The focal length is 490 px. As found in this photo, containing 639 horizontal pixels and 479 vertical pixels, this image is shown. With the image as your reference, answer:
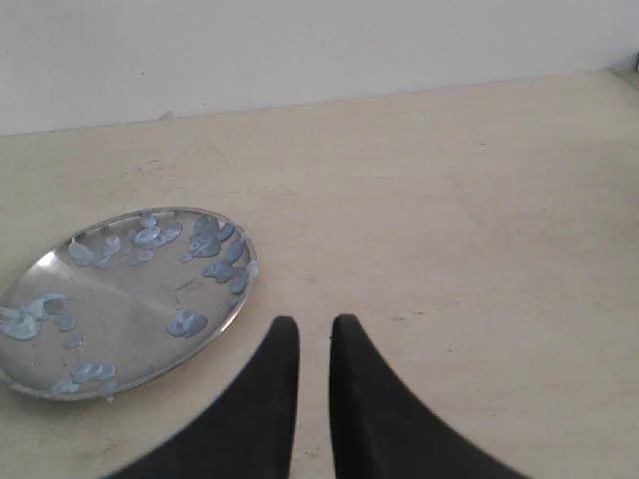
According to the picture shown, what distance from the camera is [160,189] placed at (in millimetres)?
535

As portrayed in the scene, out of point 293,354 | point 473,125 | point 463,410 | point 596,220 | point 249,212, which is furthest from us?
point 473,125

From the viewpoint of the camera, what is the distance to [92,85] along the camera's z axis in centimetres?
63.8

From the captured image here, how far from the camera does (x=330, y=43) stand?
2.026ft

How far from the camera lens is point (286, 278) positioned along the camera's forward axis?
39.5 cm

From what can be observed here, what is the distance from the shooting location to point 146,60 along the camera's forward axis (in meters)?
0.621

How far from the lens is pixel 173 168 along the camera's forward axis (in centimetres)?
57.2

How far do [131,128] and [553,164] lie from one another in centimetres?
52.5

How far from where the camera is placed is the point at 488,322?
0.335m

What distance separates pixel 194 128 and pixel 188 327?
366mm

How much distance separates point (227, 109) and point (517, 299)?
1.524 feet

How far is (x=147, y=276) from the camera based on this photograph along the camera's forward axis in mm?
412

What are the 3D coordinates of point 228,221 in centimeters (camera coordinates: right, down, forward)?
(-8.1, -0.4, 44.0)

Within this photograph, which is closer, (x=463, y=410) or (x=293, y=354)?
(x=293, y=354)

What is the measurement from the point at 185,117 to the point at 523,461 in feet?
1.896

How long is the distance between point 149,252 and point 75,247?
0.068 metres

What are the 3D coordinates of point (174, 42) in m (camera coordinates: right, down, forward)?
(-0.178, -0.226, 0.609)

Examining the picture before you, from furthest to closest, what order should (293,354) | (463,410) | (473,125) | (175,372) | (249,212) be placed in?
(473,125)
(249,212)
(175,372)
(463,410)
(293,354)

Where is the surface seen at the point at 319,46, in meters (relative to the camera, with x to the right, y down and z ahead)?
(0.001, -0.225, 0.619)

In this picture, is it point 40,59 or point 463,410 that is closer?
point 463,410

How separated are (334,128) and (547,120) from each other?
9.55 inches

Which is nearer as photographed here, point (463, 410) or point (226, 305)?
point (463, 410)

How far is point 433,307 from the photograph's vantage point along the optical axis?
35.1 cm
